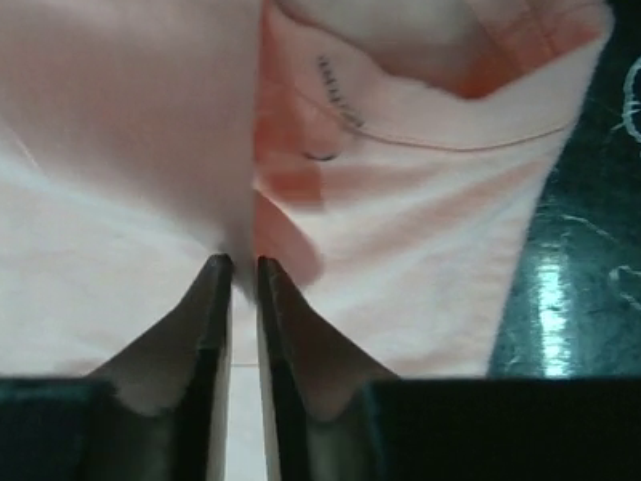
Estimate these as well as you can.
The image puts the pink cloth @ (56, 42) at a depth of 0.19 m.
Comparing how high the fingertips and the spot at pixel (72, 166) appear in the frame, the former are lower.
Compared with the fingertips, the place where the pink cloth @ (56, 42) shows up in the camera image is higher.
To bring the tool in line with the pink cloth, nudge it left.
